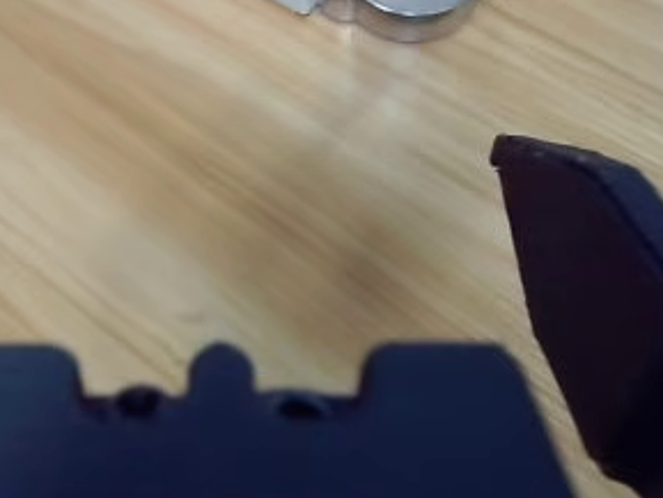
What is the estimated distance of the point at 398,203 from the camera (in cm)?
31.7

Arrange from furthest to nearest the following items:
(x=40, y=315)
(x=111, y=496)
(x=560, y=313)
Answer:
1. (x=40, y=315)
2. (x=560, y=313)
3. (x=111, y=496)

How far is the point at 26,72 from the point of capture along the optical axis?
1.093ft

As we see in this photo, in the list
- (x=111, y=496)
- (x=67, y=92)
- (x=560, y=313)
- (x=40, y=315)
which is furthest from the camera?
(x=67, y=92)

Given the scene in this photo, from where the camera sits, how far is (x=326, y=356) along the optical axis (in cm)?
30.2

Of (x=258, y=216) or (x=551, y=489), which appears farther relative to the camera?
(x=258, y=216)

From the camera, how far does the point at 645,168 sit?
32.0 centimetres

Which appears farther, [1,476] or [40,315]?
[40,315]

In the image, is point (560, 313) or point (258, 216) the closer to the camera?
point (560, 313)

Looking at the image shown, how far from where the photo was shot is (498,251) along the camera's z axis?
31.2 cm

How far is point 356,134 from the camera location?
1.063 feet

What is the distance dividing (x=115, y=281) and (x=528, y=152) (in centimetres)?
23.7

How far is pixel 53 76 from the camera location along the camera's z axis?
1.090ft

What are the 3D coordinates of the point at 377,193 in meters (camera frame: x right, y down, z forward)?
(0.021, -0.025, 0.317)

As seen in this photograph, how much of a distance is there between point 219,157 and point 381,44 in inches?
3.82

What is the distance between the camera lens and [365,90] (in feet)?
1.08

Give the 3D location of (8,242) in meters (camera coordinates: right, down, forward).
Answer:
(-0.156, -0.002, 0.313)

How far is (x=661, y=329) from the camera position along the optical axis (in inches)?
3.28

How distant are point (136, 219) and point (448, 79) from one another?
162 millimetres

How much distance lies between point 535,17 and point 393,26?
0.07 m

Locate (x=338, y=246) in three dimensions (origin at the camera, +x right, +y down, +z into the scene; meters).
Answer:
(0.003, -0.001, 0.313)

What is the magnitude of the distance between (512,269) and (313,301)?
0.09m

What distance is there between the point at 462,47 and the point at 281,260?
13.5 cm
